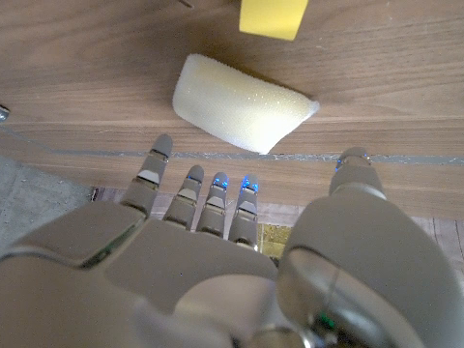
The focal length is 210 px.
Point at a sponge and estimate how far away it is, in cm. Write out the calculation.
Pixel: (246, 110)
Endpoints: (177, 84), (292, 129)
Size in pixels = sqrt((292 - 177)^2 + (129 - 84)^2) = 123 px
Real size: about 9.7 cm
Distance = focal length * real size / size in pixels = 210 * 9.7 / 123 = 16.6 cm
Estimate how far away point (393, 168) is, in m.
0.26
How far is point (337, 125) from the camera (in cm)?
19.9
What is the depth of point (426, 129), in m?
0.18
